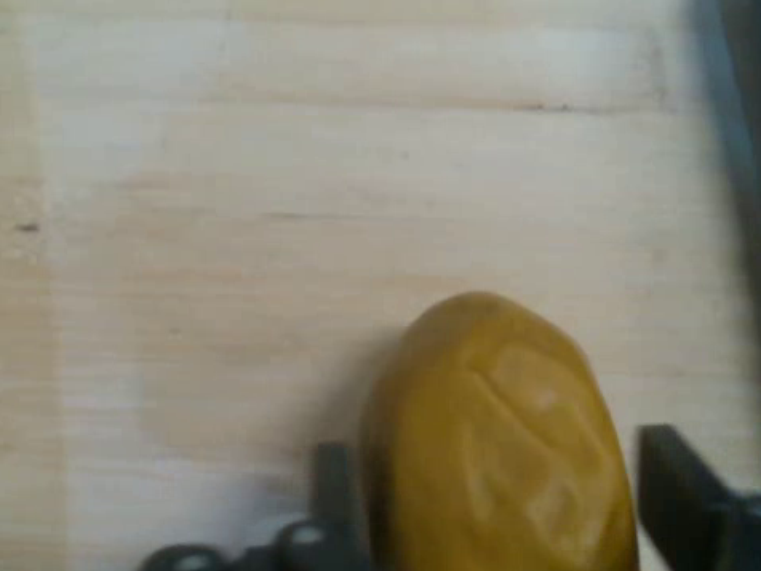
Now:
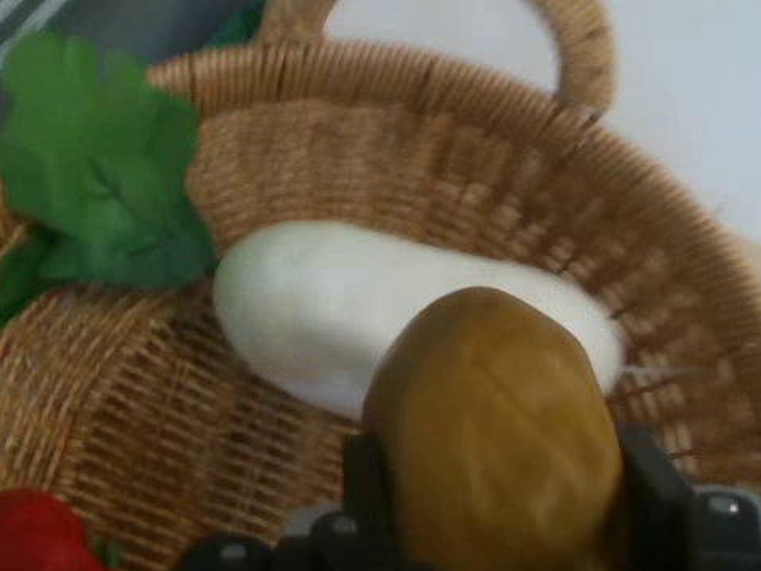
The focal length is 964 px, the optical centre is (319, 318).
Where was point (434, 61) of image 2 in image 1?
out of view
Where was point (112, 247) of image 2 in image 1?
out of view
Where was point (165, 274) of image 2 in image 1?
out of view
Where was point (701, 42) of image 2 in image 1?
out of view
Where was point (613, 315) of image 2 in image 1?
out of view
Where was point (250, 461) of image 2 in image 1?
out of view
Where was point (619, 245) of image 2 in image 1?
out of view
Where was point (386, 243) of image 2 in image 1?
out of view
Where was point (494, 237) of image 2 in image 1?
out of view
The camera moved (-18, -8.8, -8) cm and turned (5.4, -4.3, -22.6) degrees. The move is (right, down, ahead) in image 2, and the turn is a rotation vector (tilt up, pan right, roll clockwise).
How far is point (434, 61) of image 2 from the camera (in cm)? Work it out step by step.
In image 1: out of view, so can't triangulate
Depth ≈ 31.7 cm
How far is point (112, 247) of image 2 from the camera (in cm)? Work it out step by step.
In image 1: out of view, so can't triangulate
Depth ≈ 30.0 cm
